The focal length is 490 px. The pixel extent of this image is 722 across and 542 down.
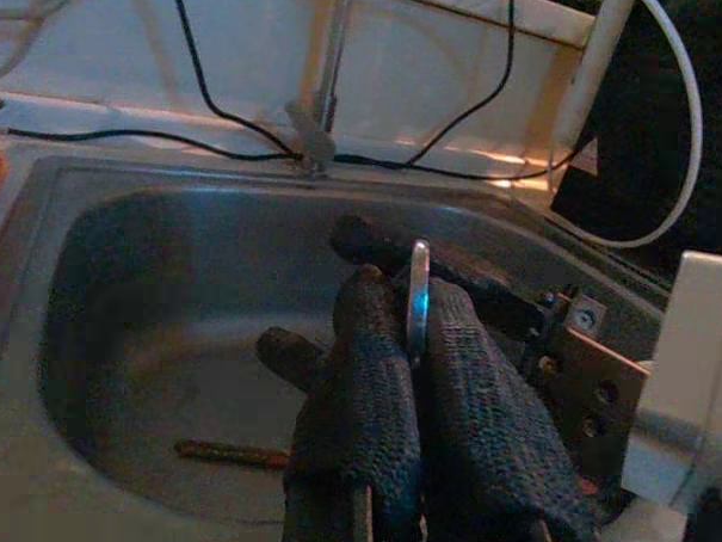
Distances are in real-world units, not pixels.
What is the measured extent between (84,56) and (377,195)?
0.316 meters

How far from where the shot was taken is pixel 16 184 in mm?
356

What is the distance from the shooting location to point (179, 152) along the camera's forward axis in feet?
1.634

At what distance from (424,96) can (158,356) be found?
0.433 m

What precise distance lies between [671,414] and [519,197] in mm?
600

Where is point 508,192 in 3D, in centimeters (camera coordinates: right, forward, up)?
(20.2, 65.3, 10.7)

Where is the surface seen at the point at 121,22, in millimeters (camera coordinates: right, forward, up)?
(-223, 434, 231)

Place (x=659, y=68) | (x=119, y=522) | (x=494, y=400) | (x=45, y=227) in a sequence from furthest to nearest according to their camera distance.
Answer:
(x=659, y=68), (x=45, y=227), (x=119, y=522), (x=494, y=400)

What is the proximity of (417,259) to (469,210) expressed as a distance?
503 millimetres

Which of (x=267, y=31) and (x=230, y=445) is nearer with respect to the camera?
(x=230, y=445)

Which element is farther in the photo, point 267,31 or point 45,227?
point 267,31

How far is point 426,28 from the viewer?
0.551 meters

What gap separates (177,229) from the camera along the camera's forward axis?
442 millimetres

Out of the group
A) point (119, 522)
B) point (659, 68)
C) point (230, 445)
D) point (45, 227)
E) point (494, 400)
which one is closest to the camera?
point (494, 400)

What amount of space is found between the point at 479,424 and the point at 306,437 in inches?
0.87

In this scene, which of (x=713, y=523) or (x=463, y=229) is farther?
(x=463, y=229)

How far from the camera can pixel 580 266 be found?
1.623ft

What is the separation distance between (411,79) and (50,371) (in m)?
0.496

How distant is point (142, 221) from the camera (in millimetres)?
413

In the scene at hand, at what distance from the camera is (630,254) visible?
51.9 centimetres

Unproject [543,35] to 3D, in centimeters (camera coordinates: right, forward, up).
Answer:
(23.2, 60.1, 30.0)

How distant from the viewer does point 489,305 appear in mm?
155

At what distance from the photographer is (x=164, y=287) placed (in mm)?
457
